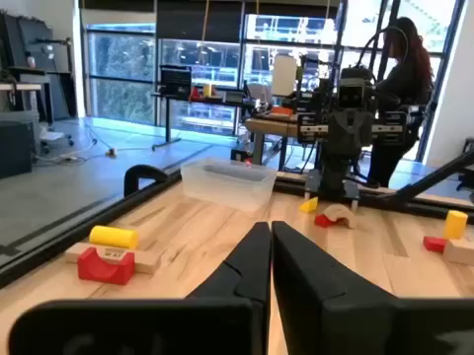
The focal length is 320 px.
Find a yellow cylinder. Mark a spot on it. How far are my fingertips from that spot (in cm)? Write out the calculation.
Where the fingertips would meet: at (269, 236), depth: about 11.0 cm
Yellow cylinder: at (106, 236), depth: about 45.7 cm
Ahead = object depth - fingertip depth = 45.7 - 11.0 = 34.7 cm
Right of the fingertips: about -20.2 cm
Down from the fingertips: about 6.0 cm
Total distance = sqrt(ahead^2 + right^2 + down^2) = sqrt(34.7^2 + (-20.2)^2 + 6.0^2) = 40.6 cm
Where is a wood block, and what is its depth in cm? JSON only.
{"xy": [464, 251], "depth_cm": 50.7}
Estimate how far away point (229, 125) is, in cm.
496.1
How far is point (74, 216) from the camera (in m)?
2.43
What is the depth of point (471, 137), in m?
4.10
